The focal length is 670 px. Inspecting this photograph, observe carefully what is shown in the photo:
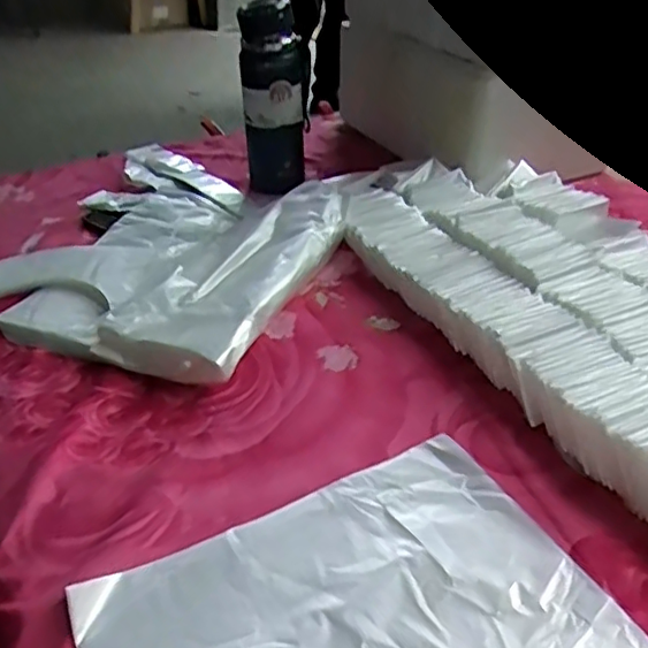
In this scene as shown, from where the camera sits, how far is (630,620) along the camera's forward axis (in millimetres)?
417

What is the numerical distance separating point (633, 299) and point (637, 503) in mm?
231

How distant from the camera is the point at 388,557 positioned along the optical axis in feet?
1.496

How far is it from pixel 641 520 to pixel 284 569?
262 mm

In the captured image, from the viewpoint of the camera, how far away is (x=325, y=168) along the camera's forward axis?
988 millimetres

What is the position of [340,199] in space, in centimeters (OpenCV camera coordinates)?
(1.8, -14.2, 76.1)

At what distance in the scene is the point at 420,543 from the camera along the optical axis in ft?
1.534

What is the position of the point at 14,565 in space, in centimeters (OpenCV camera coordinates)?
(-21.8, 17.0, 46.9)

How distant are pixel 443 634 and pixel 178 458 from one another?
243 mm

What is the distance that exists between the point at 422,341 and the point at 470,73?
14.49 inches

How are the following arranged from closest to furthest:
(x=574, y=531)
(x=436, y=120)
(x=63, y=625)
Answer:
(x=63, y=625) < (x=574, y=531) < (x=436, y=120)

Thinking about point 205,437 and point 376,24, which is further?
point 376,24

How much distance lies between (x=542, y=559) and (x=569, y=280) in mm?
300

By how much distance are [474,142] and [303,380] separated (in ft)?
1.345

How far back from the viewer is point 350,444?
0.547 metres

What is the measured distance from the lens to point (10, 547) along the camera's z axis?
473 mm

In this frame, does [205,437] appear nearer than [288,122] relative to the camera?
Yes

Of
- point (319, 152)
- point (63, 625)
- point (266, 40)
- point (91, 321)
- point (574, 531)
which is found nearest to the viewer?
point (63, 625)

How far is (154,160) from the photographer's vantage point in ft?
3.095

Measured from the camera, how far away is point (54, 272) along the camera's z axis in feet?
2.357

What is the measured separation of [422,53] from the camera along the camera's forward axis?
2.916ft

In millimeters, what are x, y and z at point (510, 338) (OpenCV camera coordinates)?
(165, 13, 589)
